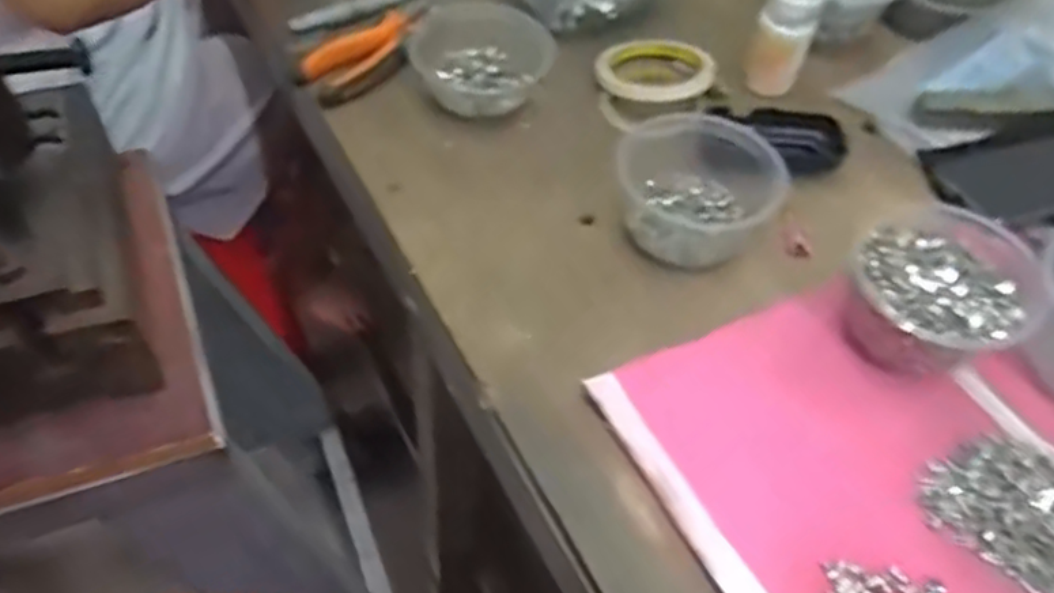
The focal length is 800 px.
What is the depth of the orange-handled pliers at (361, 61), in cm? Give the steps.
Opposite edges: (298, 73), (425, 10)
Actual size across the view ≈ 12.0 cm
Size in the image = sqrt((425 - 298)^2 + (73 - 10)^2) = 142 px
Distance = focal length * actual size / size in the image = 800 * 12.0 / 142 = 67.6 cm
